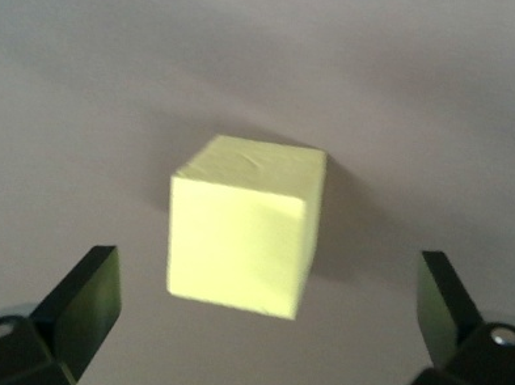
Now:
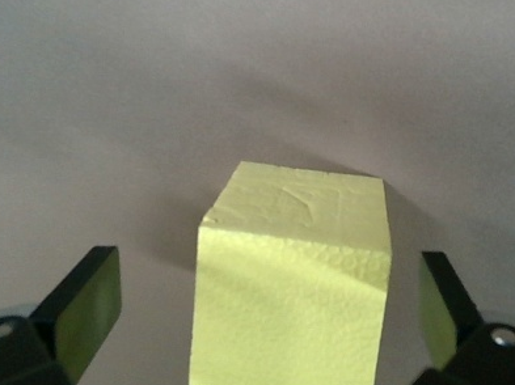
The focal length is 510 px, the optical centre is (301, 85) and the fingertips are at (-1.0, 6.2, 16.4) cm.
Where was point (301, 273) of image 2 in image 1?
[244, 212]
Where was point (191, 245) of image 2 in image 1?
[167, 191]
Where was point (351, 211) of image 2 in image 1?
[289, 172]
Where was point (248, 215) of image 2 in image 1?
[210, 171]
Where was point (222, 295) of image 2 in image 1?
[188, 226]
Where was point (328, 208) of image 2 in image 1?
[272, 169]
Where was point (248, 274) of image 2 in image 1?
[206, 212]
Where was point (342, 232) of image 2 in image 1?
[276, 185]
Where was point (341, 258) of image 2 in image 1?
[272, 203]
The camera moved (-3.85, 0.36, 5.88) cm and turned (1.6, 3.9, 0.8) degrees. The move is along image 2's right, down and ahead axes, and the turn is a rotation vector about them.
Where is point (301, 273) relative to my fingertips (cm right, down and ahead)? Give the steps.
Match in image 1: (244, 212)
Lens distortion: small
Without the rotation = (244, 212) rotated by (-1.6, -3.9, -0.8) degrees = (210, 230)
Shift in x = 210 - 301 = -91 px
Pixels from centre = 210 - 301 = -91 px
Depth = (focal length × move right - pixels from centre × move ahead) / shift = (510 × (-3.85) - (-91) × 5.88) / (-91) = (-1963.5 - (-535.08)) / (-91) = -1428.42 / (-91) = 15.7 cm
Right of the camera = (x - centre x) × depth / focal length = (301 - 301) × 15.7 / 510 = 0.0 cm
Down from the camera = (y - centre y) × depth / focal length = (273 - 85) × 15.7 / 510 = 5.8 cm
From the fingertips = (right, down, depth) - fingertips = (0.0, 5.8, 15.7) - (-1.0, 6.2, 16.4) = (1.0, -0.4, -0.7) cm
Between the fingers? yes
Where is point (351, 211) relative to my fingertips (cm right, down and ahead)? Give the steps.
Match in image 1: (289, 172)
Lens distortion: small
Without the rotation = (289, 172) rotated by (-1.6, -3.9, -0.8) degrees = (255, 188)
Shift in x = 255 - 351 = -96 px
Pixels from centre = 255 - 301 = -46 px
Depth = (focal length × move right - pixels from centre × move ahead) / shift = (510 × (-3.85) - (-46) × 5.88) / (-96) = (-1963.5 - (-270.48)) / (-96) = -1693.02 / (-96) = 17.6 cm
Right of the camera = (x - centre x) × depth / focal length = (351 - 301) × 17.6 / 510 = 1.7 cm
Down from the camera = (y - centre y) × depth / focal length = (211 - 85) × 17.6 / 510 = 4.3 cm
From the fingertips = (right, down, depth) - fingertips = (1.7, 4.3, 17.6) - (-1.0, 6.2, 16.4) = (2.7, -1.9, 1.2) cm
Between the fingers? maybe
